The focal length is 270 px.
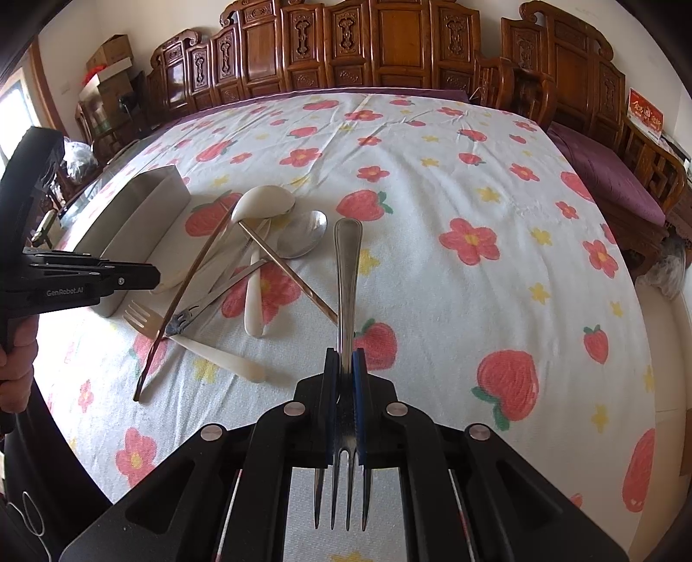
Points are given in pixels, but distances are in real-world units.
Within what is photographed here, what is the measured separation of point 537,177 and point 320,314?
13.24 inches

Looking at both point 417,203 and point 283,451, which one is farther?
point 417,203

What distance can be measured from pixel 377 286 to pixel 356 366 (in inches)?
3.80

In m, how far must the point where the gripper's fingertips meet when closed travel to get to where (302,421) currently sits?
0.056

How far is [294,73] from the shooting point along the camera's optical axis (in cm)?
97.1

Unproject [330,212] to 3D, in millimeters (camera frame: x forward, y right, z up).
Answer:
(249, -13, 77)

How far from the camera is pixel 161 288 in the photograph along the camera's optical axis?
21.7cm

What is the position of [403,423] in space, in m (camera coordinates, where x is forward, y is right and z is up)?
(0.073, 0.018, -0.040)

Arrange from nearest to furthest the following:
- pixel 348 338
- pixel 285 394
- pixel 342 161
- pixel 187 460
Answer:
pixel 187 460
pixel 348 338
pixel 285 394
pixel 342 161

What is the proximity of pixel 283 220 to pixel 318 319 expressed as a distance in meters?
0.116

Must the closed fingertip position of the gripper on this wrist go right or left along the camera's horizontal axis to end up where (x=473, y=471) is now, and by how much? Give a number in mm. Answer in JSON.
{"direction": "right", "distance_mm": 34}

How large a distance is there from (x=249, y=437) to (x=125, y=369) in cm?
19.7

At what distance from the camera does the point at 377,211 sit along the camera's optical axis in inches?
9.56

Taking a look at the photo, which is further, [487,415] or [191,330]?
[191,330]

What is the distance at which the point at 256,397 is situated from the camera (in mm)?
156

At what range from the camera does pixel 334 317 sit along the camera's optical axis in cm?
18.3

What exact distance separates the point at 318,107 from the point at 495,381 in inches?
22.30

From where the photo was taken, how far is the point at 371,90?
87.0 centimetres

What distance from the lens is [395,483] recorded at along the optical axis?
0.119m

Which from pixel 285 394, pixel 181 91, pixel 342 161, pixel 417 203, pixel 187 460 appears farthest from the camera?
pixel 181 91

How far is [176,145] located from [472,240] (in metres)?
0.683

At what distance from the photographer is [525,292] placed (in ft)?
0.582

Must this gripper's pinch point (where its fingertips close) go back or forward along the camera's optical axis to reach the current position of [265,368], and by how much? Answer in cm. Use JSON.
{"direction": "forward", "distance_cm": 3.8}

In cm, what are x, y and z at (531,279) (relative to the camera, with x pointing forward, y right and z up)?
(18.3, 15.7, 1.1)

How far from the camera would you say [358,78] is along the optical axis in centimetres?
93.1

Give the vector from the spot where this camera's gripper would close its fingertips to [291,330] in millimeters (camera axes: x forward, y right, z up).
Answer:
(52, -38, 9)

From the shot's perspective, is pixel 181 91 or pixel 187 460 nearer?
pixel 187 460
